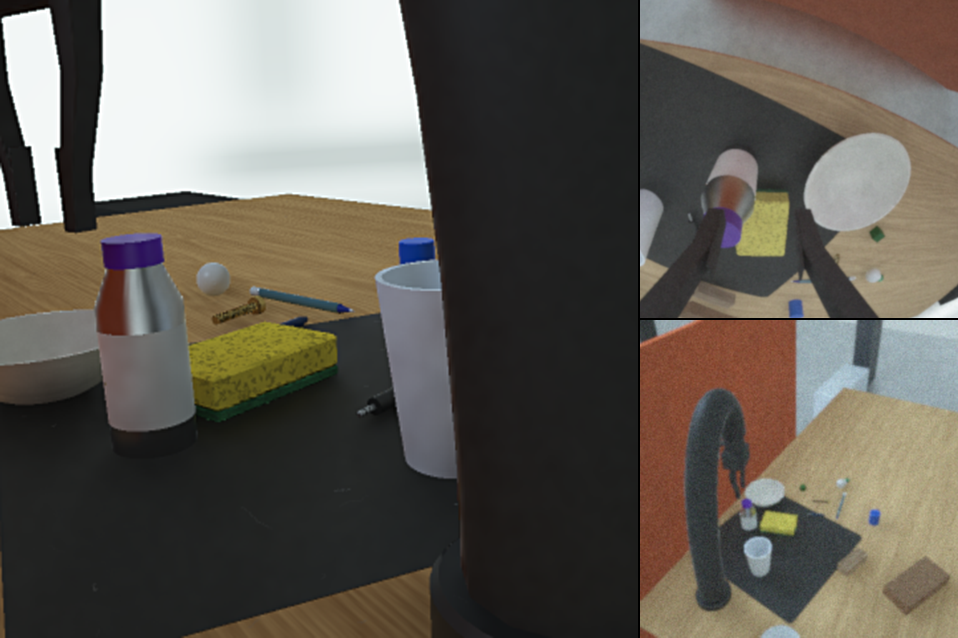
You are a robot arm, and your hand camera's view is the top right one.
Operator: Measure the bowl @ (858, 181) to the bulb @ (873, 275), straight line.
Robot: approximately 23.6 cm
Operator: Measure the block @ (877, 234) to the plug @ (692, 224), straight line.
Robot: approximately 27.5 cm
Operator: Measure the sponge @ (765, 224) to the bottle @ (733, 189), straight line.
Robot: approximately 10.9 cm
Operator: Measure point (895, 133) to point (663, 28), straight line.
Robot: approximately 104.2 cm
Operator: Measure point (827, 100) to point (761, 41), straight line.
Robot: approximately 77.4 cm
